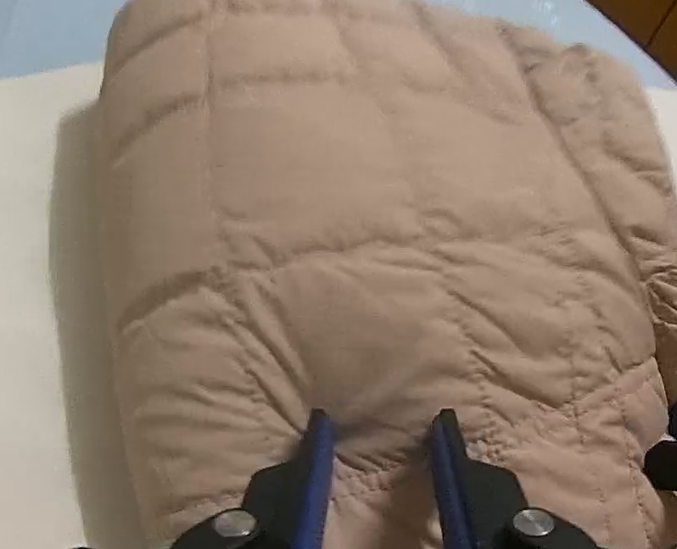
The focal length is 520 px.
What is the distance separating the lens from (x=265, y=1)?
195 millimetres

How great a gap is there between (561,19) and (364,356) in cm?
66.1

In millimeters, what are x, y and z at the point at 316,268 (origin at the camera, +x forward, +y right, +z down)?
(140, -6, -1)

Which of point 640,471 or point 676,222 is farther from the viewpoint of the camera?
point 676,222

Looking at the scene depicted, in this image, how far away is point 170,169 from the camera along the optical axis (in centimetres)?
15.9

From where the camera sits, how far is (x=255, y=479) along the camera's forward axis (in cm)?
9.3

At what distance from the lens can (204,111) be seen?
0.17 meters

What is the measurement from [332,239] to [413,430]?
5.6 cm

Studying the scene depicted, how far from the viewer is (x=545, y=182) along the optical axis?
0.565 feet

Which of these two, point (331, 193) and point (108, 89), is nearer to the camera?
point (331, 193)

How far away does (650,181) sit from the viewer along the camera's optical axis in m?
0.18

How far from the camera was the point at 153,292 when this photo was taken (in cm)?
14.4

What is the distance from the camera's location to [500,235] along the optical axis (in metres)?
0.15

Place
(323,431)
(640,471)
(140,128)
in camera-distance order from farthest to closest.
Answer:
1. (140,128)
2. (640,471)
3. (323,431)

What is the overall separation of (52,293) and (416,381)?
0.16m

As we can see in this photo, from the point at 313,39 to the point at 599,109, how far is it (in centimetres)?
12.5

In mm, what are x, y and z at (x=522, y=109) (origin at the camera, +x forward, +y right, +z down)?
(193, 73, -67)

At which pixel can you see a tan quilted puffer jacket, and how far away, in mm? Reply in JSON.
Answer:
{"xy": [380, 224], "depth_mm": 148}
